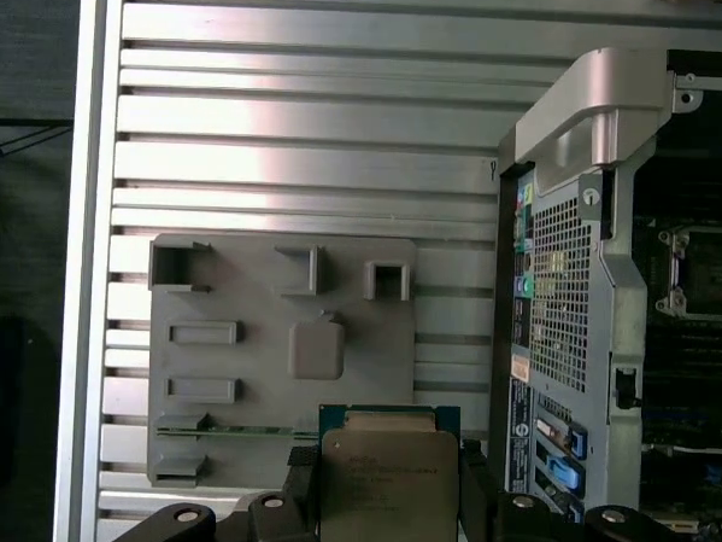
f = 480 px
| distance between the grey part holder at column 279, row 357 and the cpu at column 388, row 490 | 10.2 inches |
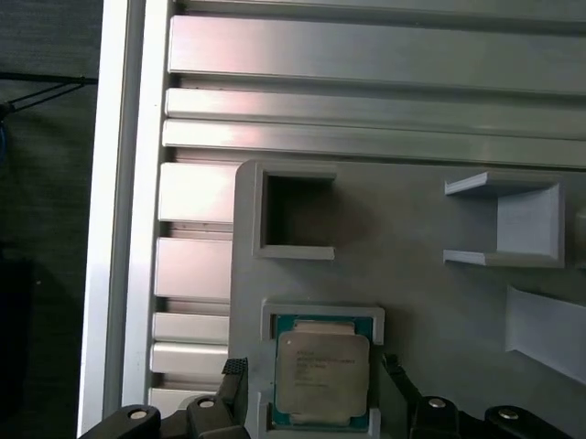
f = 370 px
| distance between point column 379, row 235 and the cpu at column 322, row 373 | 2.8 inches |
